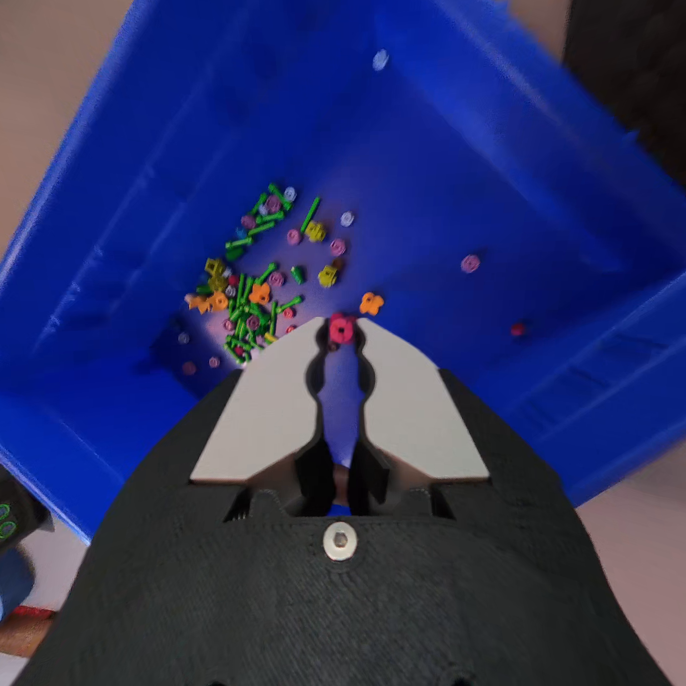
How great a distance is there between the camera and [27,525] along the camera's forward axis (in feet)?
0.896

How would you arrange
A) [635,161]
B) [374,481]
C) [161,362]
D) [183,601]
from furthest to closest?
[161,362]
[635,161]
[374,481]
[183,601]

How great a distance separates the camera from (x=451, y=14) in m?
0.120

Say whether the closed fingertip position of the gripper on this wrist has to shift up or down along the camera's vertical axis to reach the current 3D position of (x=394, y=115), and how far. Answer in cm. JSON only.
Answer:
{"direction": "up", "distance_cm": 12.5}

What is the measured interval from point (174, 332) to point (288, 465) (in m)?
0.197

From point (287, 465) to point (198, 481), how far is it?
0.019m

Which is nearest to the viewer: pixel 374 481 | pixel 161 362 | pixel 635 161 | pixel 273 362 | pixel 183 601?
pixel 183 601

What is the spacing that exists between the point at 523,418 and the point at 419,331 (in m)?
0.079

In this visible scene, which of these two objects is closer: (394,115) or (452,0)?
(452,0)

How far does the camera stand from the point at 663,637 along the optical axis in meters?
0.209

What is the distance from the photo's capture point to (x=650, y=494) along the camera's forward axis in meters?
0.191

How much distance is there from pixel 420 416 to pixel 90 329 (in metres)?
0.196

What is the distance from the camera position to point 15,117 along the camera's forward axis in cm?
21.1

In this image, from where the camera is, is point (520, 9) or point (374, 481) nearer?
point (374, 481)

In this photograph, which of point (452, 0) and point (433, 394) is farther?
point (452, 0)

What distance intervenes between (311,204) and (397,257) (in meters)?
0.066

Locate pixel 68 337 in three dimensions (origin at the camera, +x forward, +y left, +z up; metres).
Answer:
(0.162, 0.155, 0.003)

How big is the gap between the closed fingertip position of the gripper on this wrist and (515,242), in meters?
0.119

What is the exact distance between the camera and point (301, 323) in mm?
205

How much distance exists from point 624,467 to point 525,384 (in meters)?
0.057

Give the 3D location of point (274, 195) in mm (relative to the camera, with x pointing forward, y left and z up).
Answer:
(188, 44, 96)

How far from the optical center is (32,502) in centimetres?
27.9

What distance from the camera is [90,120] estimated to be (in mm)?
99

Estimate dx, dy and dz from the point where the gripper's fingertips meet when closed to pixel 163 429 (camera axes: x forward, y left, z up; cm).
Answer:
(5.3, 12.2, -6.9)

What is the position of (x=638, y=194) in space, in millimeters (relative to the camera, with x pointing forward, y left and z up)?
(121, -125, 62)

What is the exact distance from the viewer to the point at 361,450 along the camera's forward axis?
0.242 ft

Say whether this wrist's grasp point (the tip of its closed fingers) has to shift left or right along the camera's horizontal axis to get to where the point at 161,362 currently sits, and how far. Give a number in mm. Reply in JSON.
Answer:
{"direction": "left", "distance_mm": 143}
